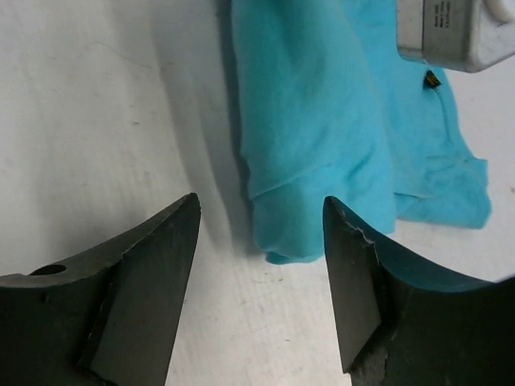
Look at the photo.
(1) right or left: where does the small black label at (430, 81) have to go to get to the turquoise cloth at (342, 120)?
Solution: left
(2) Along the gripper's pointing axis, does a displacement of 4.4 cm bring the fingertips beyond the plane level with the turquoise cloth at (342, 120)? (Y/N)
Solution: N
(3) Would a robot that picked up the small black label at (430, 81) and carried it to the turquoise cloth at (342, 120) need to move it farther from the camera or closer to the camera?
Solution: closer
